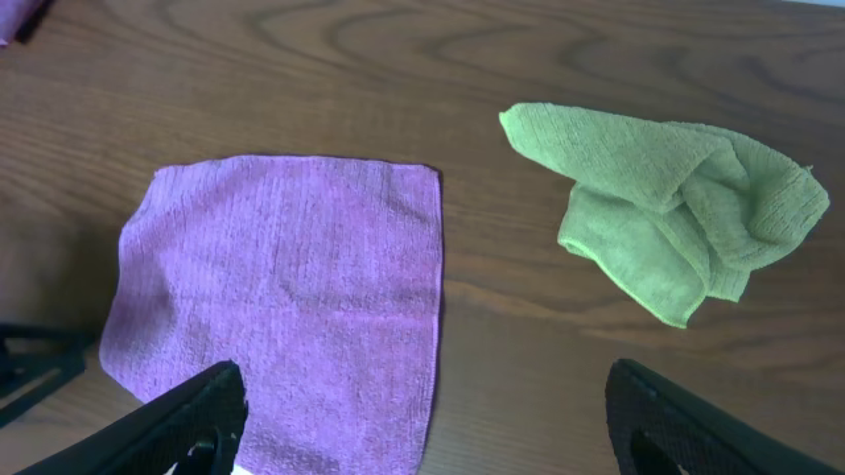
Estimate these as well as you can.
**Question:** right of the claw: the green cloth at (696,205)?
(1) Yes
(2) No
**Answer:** (1) Yes

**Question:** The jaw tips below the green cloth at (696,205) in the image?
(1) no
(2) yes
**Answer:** (2) yes

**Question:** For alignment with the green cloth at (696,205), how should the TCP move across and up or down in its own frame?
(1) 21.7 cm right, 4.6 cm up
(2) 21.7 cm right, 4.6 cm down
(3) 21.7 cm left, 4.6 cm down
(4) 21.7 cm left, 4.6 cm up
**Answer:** (2) 21.7 cm right, 4.6 cm down

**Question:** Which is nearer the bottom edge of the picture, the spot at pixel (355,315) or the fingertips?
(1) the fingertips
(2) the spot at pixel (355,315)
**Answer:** (1) the fingertips

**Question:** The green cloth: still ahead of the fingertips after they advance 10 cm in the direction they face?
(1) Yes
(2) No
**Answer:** (1) Yes

